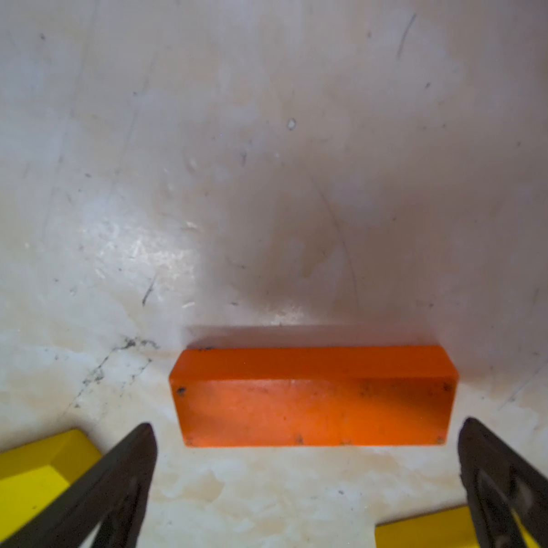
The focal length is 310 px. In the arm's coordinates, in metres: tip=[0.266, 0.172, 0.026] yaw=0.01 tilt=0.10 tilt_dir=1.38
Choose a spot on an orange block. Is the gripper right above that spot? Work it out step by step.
Orange block: at (311, 397)
Going straight down, the gripper lands at: (301, 429)
Gap right in the image ≈ 0.003 m
Gap up in the image ≈ 0.012 m
Image right, in the arm's axes = (cos(yaw), sin(yaw)) = (cos(0.01), sin(0.01)) = (1.000, 0.010)
Image up, in the arm's axes = (-sin(yaw), cos(yaw)) = (-0.010, 1.000)
Move = gap right * image right + gap up * image up = 0.003 * (1.000, 0.010) + 0.012 * (-0.010, 1.000) = (0.003, 0.012) m
New position = tip + move = (0.266, 0.172) + (0.003, 0.012) = (0.269, 0.184) m
Distance to move = sqrt(0.003^2 + 0.012^2) = 0.012 m
Lined up (within 0.02 m)? 0.012 < 0.02, so yes
